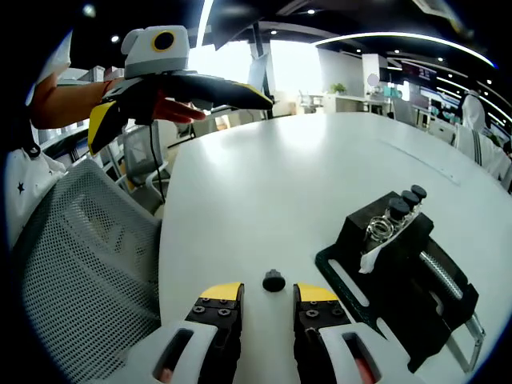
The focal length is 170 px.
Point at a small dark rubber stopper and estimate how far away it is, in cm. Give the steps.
Location: (274, 280)
Opposite edges: (262, 280), (285, 280)
Span in pixels = 285 - 262 = 23 px
Physical span: about 1.8 cm
Depth = focal length * physical span / span in pixels = 170 * 1.8 / 23 = 13.3 cm
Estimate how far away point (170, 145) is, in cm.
368.3
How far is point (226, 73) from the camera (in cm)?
311.6
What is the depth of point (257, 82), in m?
0.725
